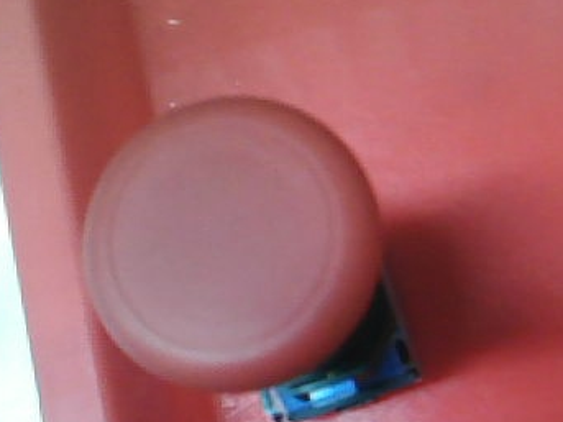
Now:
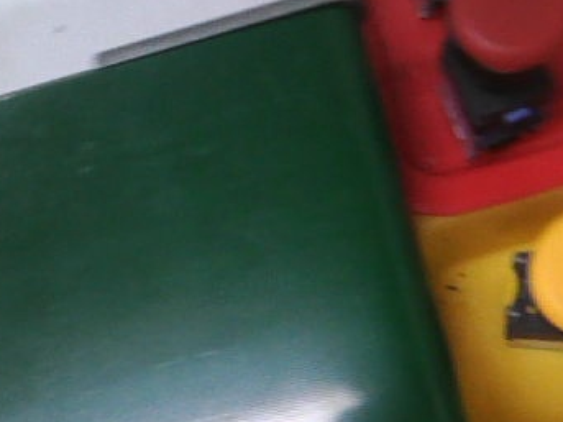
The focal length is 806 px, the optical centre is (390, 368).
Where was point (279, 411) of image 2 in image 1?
out of view
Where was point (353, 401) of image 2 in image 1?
out of view
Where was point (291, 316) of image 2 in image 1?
out of view
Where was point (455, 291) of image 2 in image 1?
out of view
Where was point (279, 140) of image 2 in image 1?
out of view
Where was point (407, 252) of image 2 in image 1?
out of view
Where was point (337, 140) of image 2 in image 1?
out of view
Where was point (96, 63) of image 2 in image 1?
out of view
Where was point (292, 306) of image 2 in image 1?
out of view
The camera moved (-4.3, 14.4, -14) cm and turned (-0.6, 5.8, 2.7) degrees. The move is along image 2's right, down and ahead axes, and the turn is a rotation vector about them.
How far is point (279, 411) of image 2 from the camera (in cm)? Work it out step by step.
Same point in image 1: out of view, so can't triangulate
Depth ≈ 22.9 cm
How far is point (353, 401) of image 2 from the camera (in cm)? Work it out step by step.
Same point in image 1: out of view, so can't triangulate
Depth ≈ 22.9 cm
